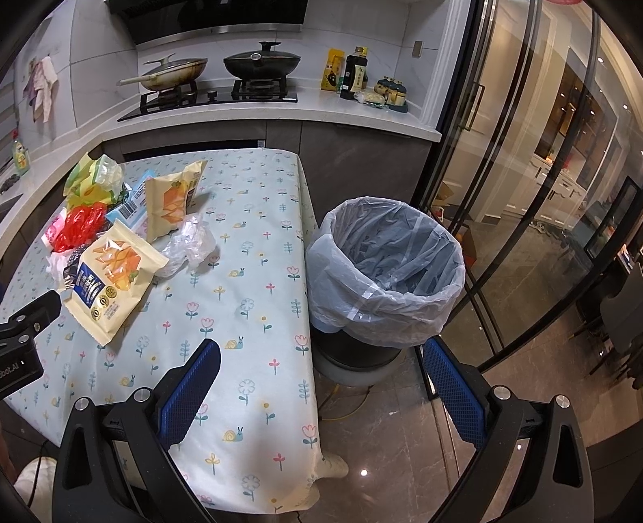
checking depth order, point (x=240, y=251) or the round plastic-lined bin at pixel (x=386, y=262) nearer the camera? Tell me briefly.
Point (x=240, y=251).

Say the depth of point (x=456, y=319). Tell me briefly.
I'd estimate 33.2 inches.

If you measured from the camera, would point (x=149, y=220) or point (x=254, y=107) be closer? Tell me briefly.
Looks like point (x=149, y=220).

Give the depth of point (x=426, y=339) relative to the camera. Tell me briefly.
That's 15.7 inches.

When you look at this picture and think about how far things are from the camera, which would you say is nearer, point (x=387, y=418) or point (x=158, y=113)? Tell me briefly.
Point (x=158, y=113) is closer.

